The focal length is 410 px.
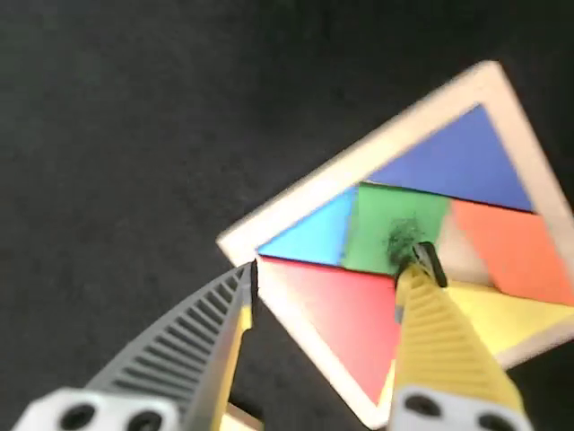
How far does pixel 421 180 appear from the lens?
0.487 feet

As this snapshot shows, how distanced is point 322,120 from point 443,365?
91 millimetres

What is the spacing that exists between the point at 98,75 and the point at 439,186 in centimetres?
12.8

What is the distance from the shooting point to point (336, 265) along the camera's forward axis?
0.543 ft

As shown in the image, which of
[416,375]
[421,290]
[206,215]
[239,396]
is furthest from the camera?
[239,396]

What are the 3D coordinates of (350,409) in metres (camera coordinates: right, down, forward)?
(0.035, 0.096, 0.198)

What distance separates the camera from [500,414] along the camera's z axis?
0.070 m

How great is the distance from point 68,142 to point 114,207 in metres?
0.030

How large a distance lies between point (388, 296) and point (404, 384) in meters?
0.091

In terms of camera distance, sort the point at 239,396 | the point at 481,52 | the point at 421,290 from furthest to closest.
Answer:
the point at 239,396 > the point at 481,52 > the point at 421,290

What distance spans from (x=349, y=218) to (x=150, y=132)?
3.21 inches

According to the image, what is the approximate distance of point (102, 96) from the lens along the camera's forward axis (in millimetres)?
148

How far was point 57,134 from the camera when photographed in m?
0.154

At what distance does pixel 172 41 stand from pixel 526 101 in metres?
0.122

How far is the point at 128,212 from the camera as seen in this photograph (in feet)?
0.542

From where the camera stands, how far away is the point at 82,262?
0.176 meters

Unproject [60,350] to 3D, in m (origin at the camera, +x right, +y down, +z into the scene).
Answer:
(-0.103, 0.067, 0.195)

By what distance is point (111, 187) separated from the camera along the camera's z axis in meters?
0.161

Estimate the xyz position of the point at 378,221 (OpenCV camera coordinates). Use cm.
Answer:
(3.8, 0.4, 15.6)

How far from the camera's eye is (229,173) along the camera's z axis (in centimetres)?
15.6

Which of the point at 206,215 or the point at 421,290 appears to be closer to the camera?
the point at 421,290

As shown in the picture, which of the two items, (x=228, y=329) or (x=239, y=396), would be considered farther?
(x=239, y=396)

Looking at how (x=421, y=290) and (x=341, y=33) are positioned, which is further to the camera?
(x=341, y=33)
